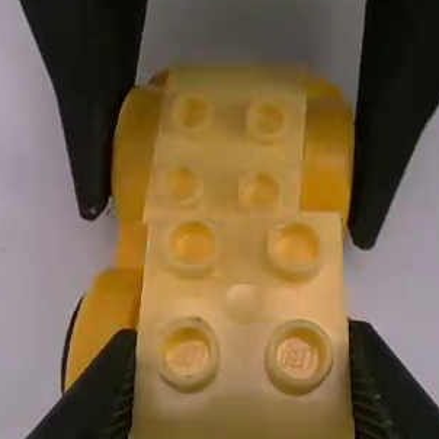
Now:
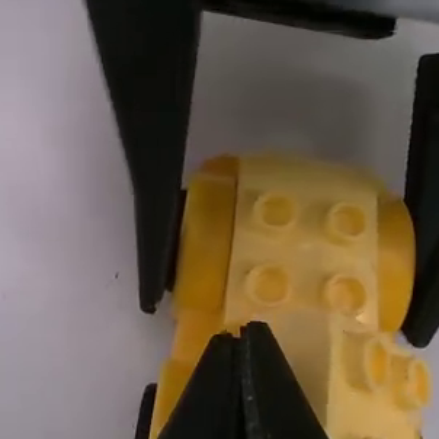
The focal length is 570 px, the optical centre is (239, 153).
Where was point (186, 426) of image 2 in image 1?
on the gripper
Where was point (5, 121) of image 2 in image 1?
[13, 74]
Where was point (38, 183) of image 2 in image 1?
[47, 130]
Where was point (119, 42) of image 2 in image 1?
moved
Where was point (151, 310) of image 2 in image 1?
on the gripper
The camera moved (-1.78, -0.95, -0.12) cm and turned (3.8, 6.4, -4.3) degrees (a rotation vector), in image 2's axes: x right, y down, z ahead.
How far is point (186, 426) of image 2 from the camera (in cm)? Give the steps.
In image 1: it moves with the camera, so can't triangulate
Depth ≈ 6.2 cm
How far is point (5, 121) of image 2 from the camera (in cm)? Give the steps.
In image 1: (13, 74)
Lens distortion: small
Without the rotation = (13, 74) rotated by (-3.8, -6.4, 4.3) degrees = (-57, 89)
Parallax in x = -57 − 5 = -62 px
Pixels from centre = -57 − 239 = -296 px
Depth = (focal length × move right − pixels from centre × move ahead) ÷ parallax = (570 × (-1.78) − (-296) × (-0.12)) ÷ (-62) = (-1014.6 − 35.52) ÷ (-62) = -1050.12 ÷ (-62) = 16.9 cm
